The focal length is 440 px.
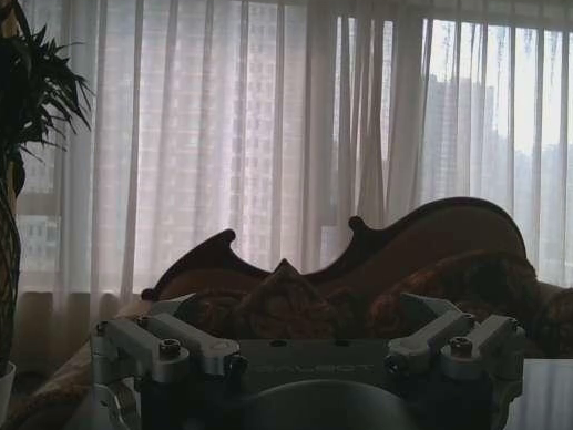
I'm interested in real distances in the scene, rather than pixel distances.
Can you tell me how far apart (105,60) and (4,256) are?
116.9 centimetres

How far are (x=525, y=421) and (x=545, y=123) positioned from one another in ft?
8.68

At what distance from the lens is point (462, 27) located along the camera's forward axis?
2563 mm

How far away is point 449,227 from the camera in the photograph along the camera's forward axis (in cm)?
188.7

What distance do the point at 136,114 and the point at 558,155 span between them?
2482 millimetres

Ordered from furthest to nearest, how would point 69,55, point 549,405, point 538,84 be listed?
point 538,84, point 69,55, point 549,405

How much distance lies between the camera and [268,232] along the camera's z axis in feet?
7.98

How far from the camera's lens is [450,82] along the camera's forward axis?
2.57 metres

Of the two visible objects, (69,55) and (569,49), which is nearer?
(69,55)

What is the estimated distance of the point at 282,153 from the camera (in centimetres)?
242.6

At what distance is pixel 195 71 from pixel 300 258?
1188 mm

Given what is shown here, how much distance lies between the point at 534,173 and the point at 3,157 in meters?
2.75

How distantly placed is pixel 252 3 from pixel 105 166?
47.56 inches

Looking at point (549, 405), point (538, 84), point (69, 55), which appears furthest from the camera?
point (538, 84)

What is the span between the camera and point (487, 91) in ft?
8.51

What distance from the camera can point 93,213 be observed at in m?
2.31

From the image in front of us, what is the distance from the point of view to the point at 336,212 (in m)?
2.48

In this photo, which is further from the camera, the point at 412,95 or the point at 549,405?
the point at 412,95

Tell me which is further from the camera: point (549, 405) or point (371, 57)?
point (371, 57)

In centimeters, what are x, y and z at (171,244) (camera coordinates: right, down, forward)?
(-63.1, 15.7, 236.9)

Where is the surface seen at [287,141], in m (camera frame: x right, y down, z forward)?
(0.004, -0.417, 2.429)

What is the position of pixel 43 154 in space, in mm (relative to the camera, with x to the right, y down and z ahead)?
(-1316, -329, 2303)

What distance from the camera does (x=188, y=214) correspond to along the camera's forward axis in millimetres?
2375
